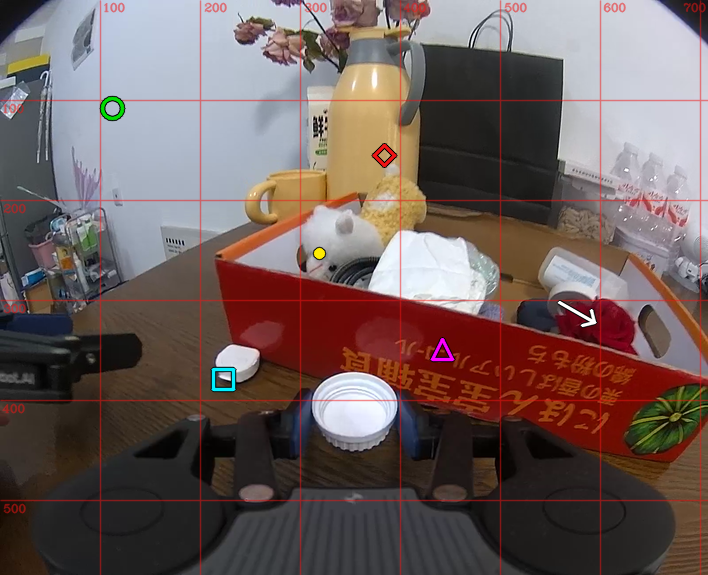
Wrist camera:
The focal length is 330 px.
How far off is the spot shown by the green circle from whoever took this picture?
Around 917 mm

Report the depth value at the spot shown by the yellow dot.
Around 251 mm

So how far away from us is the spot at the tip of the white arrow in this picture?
Around 156 mm

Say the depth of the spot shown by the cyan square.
Around 199 mm

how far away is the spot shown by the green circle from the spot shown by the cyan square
Around 1563 mm

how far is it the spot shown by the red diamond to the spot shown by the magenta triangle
Around 351 mm

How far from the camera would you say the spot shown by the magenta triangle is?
Around 151 mm

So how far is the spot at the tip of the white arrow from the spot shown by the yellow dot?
Around 200 mm

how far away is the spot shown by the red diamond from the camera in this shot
Around 409 mm

